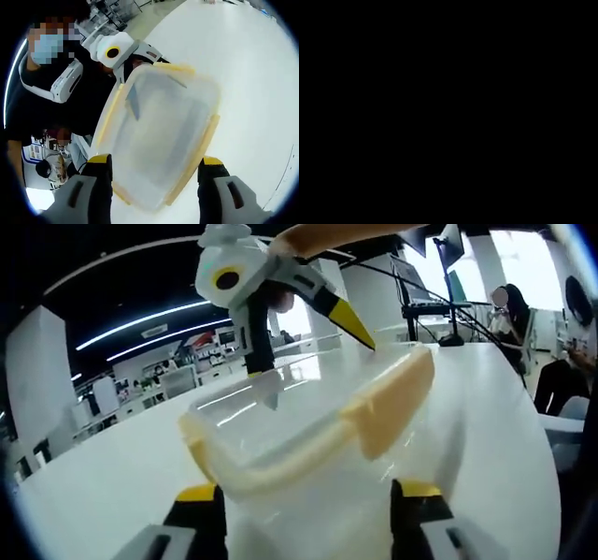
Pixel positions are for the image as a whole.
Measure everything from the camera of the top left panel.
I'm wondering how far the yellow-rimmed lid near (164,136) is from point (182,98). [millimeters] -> 82 millimeters.
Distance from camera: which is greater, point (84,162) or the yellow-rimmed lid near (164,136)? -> Point (84,162).
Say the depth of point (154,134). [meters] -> 0.195 meters.
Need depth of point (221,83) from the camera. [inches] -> 6.4 inches.
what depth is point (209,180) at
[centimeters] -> 5.8 centimeters.
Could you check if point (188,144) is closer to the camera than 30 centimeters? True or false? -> True.
